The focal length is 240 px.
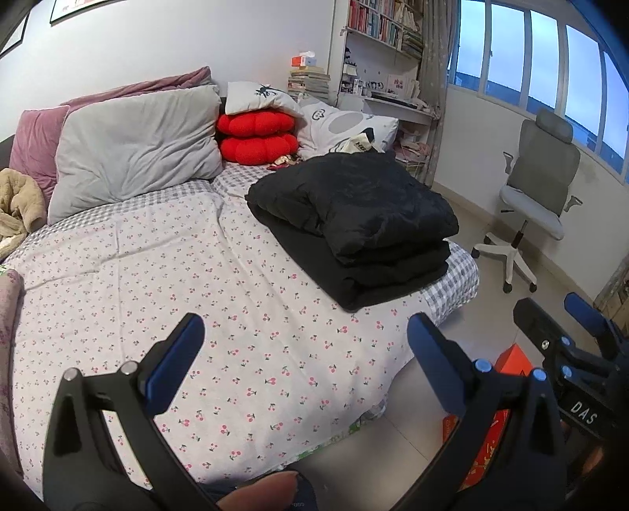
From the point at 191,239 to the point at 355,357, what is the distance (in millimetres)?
470

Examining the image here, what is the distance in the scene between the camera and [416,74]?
1676 millimetres

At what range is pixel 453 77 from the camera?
4.913 feet

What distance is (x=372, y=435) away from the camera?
508 mm

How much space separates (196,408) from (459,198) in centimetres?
240.5

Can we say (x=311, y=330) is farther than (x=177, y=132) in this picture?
No

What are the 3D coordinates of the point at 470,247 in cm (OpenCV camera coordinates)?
(112.3, -2.2, 138.1)

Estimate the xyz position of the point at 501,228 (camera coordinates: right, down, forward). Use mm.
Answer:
(1725, -191, 1619)

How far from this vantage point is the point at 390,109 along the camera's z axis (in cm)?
137.6

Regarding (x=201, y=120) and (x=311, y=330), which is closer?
(x=311, y=330)

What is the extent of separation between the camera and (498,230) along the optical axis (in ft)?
5.410

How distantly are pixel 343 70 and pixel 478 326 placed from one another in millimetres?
1682

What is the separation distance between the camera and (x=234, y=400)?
281 mm

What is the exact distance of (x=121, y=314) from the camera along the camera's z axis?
34.8cm

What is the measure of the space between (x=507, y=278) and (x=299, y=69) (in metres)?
1.745

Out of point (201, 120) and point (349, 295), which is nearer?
point (349, 295)

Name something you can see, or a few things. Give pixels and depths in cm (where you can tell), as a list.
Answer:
- large black padded garment [354,220]: 33.6 cm
- orange box [492,443]
- cherry-print sheet [177,283]: 44.6 cm

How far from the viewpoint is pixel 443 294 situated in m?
0.449
